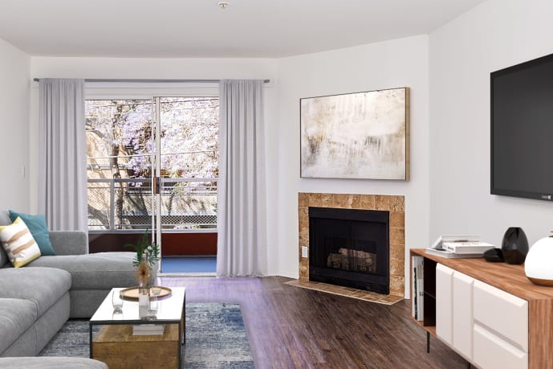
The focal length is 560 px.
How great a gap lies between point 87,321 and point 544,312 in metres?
3.31

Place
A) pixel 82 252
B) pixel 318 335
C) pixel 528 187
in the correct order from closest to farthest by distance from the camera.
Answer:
pixel 528 187 < pixel 318 335 < pixel 82 252

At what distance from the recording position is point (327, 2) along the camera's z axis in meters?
4.19

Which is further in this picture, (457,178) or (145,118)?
(145,118)

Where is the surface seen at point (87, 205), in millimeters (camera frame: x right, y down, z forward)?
(-2125, 234, 6205)

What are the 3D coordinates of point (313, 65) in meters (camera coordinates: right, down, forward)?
(0.39, -1.29, 6.12)

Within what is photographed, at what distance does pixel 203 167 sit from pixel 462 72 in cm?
305

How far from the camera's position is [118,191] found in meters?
6.34

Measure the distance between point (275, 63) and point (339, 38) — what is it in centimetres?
115

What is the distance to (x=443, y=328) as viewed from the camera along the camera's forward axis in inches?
141

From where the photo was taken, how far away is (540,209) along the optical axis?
358cm

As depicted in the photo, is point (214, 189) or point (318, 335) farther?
point (214, 189)

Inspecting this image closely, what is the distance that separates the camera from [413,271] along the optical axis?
404 centimetres

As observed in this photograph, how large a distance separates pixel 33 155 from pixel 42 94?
68 centimetres

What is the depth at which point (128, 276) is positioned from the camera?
442 centimetres

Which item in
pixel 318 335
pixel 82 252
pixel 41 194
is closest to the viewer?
pixel 318 335

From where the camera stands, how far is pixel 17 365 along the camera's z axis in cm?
220

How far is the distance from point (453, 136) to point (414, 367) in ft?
6.71

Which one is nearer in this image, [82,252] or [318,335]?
[318,335]

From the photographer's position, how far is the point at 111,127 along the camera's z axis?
6289 mm

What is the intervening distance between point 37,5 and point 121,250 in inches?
123

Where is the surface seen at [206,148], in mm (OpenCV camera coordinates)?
(-812, -418, 6437)

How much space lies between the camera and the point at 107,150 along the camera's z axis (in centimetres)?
629
